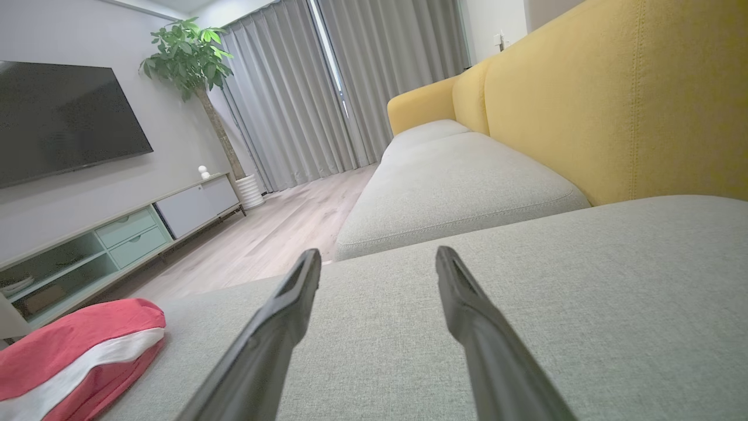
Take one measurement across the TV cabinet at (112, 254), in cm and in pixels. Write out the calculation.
Physical size ~ 37.6 cm
Opposite edges: (97, 223), (124, 277)
Size in the image = sqrt((124 - 97)**2 + (277 - 223)**2) = 60 px
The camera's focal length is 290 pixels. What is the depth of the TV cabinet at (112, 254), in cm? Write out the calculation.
Depth = focal length * physical size / size in the image = 290 * 37.6 / 60 = 181.7 cm
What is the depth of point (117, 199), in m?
2.197
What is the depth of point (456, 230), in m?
0.596
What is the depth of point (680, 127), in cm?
43.3
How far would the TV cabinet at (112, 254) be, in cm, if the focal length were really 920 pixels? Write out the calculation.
Depth = focal length * physical size / size in the image = 920 * 37.6 / 60 = 576.5 cm
